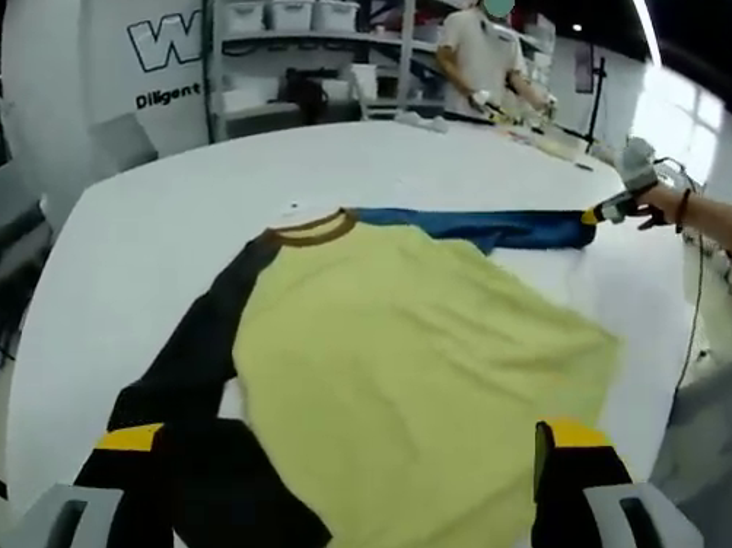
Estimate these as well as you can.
[request] Which one's nearer, point (374, 79) or point (490, 512)?
[reply] Point (490, 512)
[request] Depth to point (306, 37), please. [inches]
[reply] 69.7 inches
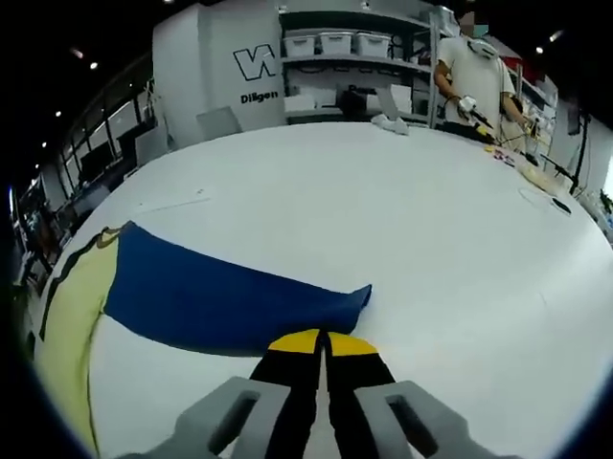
[request] Which one's nearer, point (229, 125) or point (405, 255)?
[reply] Point (405, 255)
[request] Depth to point (170, 320), please. [inches]
[reply] 5.5 inches
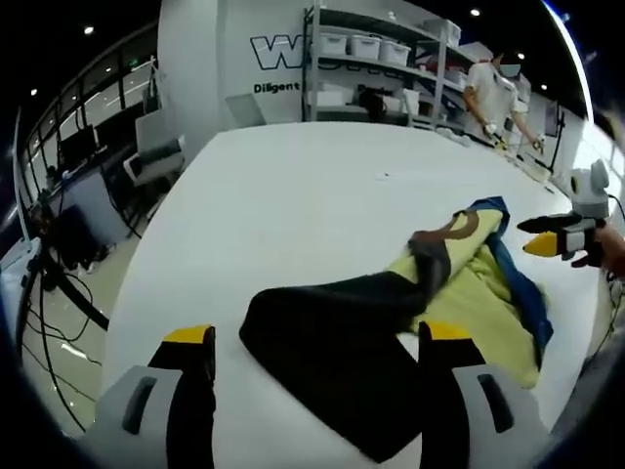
[request] Which one's nearer, point (349, 197) or point (387, 295)?
[reply] Point (387, 295)
[request] Depth to point (150, 224), please. [inches]
[reply] 11.4 inches
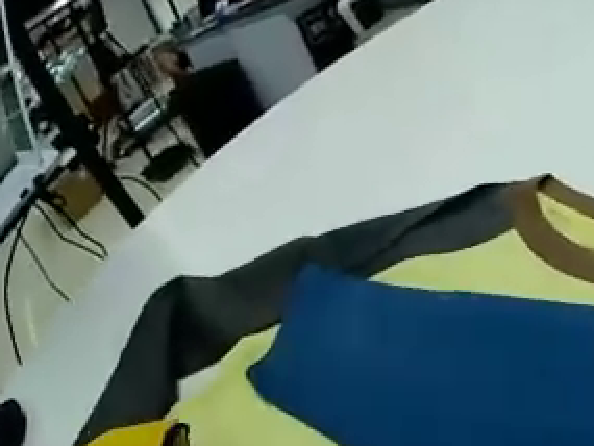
[request] Which one's nearer, point (324, 405) or point (374, 280)?
[reply] Point (324, 405)
[request] Depth to point (388, 388), please. [inches]
[reply] 7.8 inches
